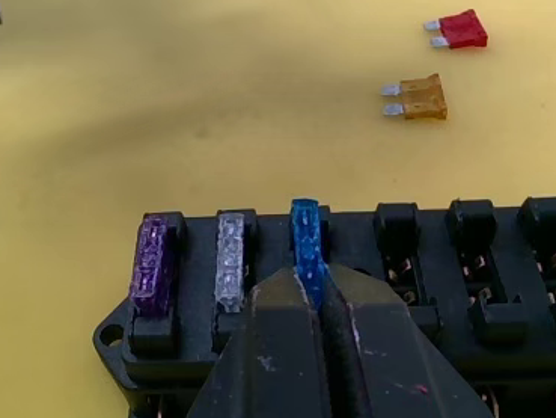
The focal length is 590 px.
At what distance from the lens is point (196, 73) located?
8.03 inches

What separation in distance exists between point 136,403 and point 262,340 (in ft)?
0.176

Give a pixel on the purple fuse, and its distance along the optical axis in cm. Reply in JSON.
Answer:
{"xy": [148, 266], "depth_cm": 11.0}

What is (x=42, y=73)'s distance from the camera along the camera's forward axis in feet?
0.676

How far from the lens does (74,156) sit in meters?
0.179

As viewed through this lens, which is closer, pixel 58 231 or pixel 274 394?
pixel 274 394

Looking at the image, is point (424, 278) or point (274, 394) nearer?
point (274, 394)

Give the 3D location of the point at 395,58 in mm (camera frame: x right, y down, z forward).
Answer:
(41, -52, 208)

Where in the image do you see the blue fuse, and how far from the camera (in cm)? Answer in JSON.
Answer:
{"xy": [306, 240], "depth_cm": 11.5}

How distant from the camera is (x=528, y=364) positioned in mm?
110

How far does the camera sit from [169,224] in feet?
0.386

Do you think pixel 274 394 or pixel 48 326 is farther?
pixel 48 326

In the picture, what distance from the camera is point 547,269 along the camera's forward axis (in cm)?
12.2

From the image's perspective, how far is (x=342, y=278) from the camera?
10.0 centimetres

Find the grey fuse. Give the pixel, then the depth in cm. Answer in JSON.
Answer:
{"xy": [231, 263], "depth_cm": 11.3}

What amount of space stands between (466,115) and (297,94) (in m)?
0.054

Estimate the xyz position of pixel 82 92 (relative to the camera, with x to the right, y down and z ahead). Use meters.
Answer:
(-0.066, -0.039, 0.198)

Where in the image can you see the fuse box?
[430,319]

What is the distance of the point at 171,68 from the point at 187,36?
0.019m

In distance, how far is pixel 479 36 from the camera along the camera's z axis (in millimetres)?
205

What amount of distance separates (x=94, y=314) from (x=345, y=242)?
0.064 metres
